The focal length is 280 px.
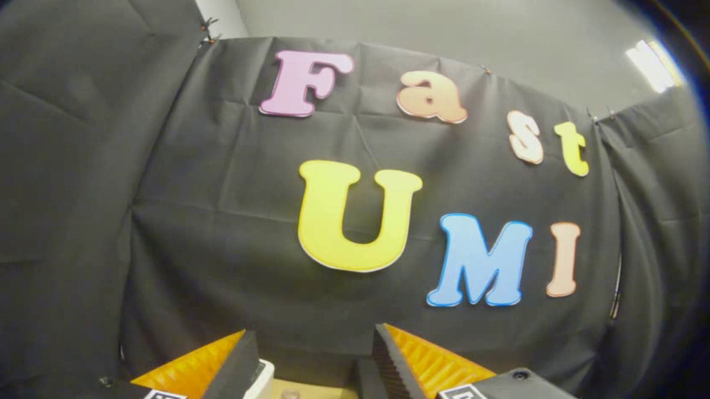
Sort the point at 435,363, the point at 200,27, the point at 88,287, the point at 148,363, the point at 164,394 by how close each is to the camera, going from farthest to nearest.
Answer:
the point at 200,27 > the point at 148,363 > the point at 88,287 > the point at 435,363 > the point at 164,394

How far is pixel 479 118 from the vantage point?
2.932 ft

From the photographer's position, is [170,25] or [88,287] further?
[170,25]

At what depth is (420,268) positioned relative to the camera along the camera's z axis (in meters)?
0.736

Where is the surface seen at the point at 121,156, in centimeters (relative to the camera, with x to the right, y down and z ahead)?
(-64.3, -15.2, 54.2)

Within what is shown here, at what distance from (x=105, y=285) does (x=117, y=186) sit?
1.072 feet

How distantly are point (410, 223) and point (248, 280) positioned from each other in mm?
495

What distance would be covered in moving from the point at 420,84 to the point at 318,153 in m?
0.512

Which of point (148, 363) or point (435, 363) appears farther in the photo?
point (148, 363)

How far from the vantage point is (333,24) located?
6.190ft

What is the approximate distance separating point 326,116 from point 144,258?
2.551 ft

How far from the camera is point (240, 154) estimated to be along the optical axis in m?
0.768

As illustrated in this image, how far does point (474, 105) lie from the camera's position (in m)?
0.909

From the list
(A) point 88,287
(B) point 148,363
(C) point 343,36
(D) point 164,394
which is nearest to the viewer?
(D) point 164,394

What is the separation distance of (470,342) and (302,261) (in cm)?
60.8

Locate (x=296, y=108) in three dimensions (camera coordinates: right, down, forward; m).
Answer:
(-0.186, -0.353, 0.851)

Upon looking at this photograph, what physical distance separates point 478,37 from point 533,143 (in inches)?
59.77

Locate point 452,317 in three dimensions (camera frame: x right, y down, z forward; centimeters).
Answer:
(31.0, 39.2, 70.7)

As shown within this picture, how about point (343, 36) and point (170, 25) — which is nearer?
point (170, 25)

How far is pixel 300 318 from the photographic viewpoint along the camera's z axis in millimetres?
666

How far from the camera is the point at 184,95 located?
0.772 metres

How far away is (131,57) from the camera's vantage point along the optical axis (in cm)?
48.2

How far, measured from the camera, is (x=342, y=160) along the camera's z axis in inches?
31.94
